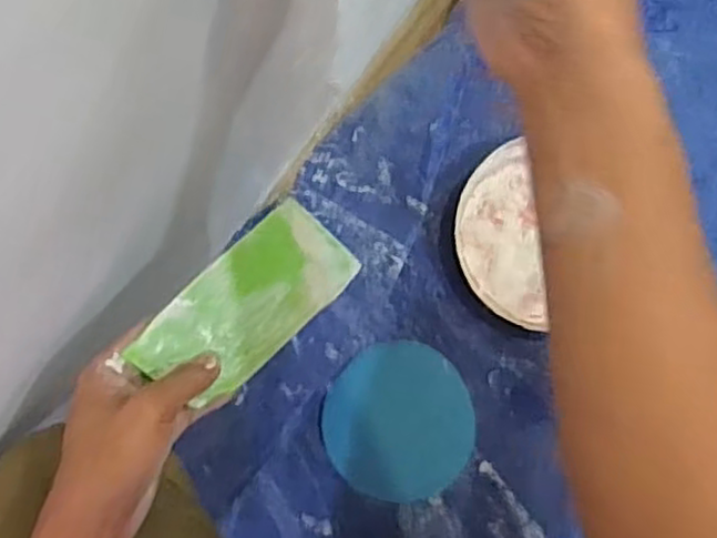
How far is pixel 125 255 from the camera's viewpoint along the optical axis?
0.56 meters

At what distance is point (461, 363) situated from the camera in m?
0.83

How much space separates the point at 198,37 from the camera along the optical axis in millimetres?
445

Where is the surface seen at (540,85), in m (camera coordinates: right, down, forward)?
(0.072, -0.072, 0.297)

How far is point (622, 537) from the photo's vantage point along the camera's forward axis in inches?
12.60

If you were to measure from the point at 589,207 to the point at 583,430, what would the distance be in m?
0.09

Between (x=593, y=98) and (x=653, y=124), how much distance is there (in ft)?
0.08

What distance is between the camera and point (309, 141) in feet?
2.82

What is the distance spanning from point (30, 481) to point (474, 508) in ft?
1.47

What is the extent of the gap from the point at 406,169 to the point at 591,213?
1.686 ft

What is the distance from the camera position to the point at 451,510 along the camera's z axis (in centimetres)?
80.8

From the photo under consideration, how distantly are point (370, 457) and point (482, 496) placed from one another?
116mm

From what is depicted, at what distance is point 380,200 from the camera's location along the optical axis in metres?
0.81

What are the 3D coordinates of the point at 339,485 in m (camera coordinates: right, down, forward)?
(-0.017, 0.205, 0.803)

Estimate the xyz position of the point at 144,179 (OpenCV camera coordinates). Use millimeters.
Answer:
(-139, -61, 506)

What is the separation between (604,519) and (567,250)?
107 millimetres

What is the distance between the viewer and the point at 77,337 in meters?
0.58

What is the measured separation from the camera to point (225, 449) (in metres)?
0.75
